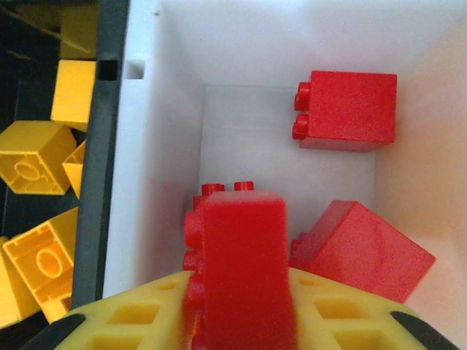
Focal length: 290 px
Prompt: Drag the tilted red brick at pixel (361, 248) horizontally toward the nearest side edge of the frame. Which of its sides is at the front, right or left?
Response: right

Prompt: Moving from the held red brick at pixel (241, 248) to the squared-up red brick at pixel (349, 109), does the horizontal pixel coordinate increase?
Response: yes

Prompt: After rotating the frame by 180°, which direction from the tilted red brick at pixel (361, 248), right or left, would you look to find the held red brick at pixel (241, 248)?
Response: right

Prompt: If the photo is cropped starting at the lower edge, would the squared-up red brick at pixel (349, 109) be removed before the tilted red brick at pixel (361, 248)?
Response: no

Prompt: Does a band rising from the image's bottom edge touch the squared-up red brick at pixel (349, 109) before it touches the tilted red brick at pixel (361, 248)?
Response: no

